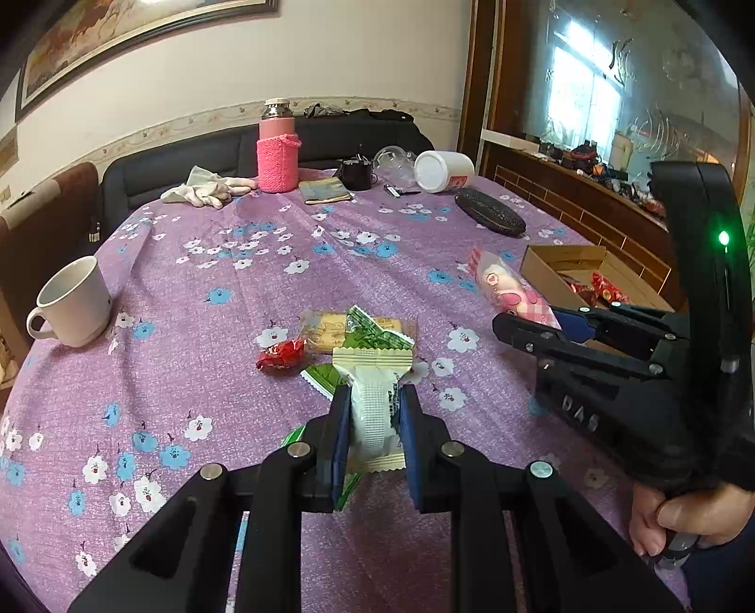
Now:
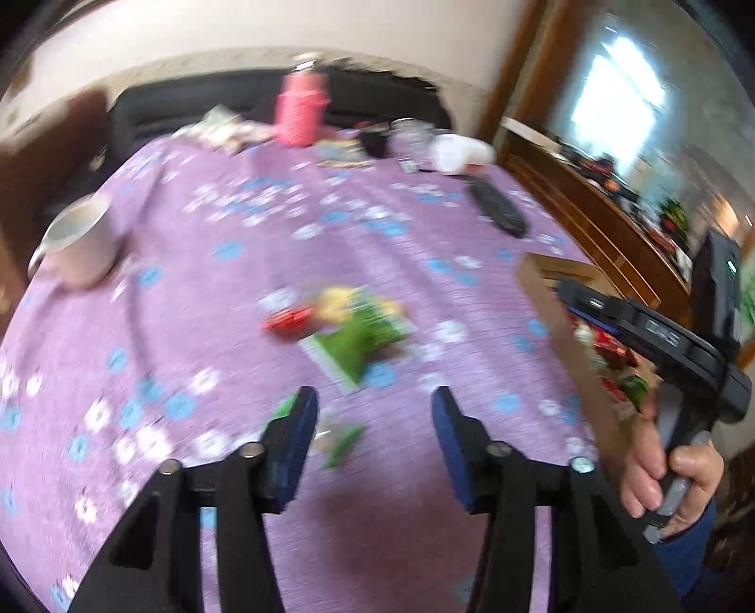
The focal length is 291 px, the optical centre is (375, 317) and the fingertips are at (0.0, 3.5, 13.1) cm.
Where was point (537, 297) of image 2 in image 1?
[549, 289]
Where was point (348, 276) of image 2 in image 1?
[344, 302]
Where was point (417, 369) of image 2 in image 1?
[434, 386]
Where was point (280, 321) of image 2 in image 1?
[276, 357]
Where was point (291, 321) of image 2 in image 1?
[288, 355]
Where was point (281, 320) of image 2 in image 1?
[277, 356]
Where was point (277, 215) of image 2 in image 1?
[266, 256]
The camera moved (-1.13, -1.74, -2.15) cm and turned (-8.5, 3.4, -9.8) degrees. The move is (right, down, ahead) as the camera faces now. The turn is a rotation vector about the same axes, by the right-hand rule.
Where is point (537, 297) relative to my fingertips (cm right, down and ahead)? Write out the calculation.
Match in image 1: (549, 289)
Lens distortion: too large to triangulate
Depth: about 30.6 cm
Right of the camera: about 19.2 cm
Down from the camera: about -2.3 cm
From the fingertips = (right, down, depth) - fingertips = (19.2, -2.3, 30.6) - (0.0, 3.5, 13.1) = (19.2, -5.8, 17.5) cm
Between the fingers? no
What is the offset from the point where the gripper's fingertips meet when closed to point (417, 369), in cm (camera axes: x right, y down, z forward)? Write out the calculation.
Match in image 1: (434, 386)
Lens distortion: small
With the camera's turn undone = (434, 386) rotated by (8.5, -3.4, 9.8) degrees = (406, 349)
Parallax in y = 349 - 369 = -20 px
Pixels from centre = 349 - 317 = 32 px
Depth = (focal length * move down - pixels from centre * move ahead) / parallax = (291 * (-1.74) - 32 * (-2.15)) / (-20) = (-506.34 - (-68.8)) / (-20) = -437.54 / (-20) = 21.9 cm
Right of the camera = (x - centre x) * depth / focal length = (417 - 375) * 21.9 / 291 = 3.2 cm
Down from the camera = (y - centre y) * depth / focal length = (369 - 317) * 21.9 / 291 = 3.9 cm
From the fingertips = (right, down, depth) - fingertips = (3.2, 3.9, 21.9) - (0.0, 3.5, 13.1) = (3.2, 0.4, 8.8) cm
Between the fingers? no
